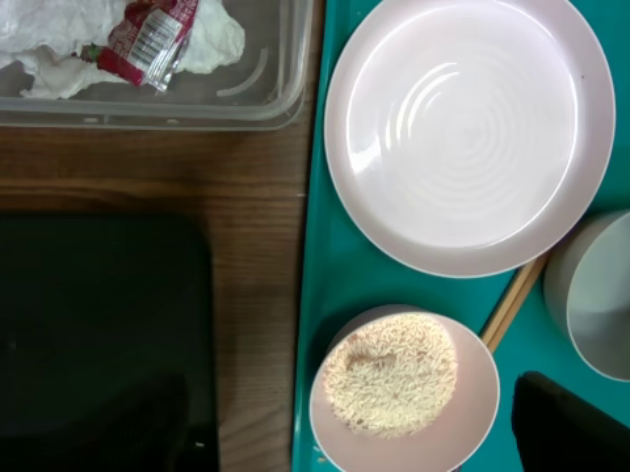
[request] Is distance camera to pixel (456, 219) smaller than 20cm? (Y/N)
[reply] N
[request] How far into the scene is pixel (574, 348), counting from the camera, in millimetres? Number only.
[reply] 283
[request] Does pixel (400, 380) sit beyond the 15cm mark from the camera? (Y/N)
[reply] Y
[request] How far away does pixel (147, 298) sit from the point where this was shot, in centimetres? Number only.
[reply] 28.0
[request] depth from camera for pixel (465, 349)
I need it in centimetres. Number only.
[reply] 27.9
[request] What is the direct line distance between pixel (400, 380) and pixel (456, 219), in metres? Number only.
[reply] 0.115
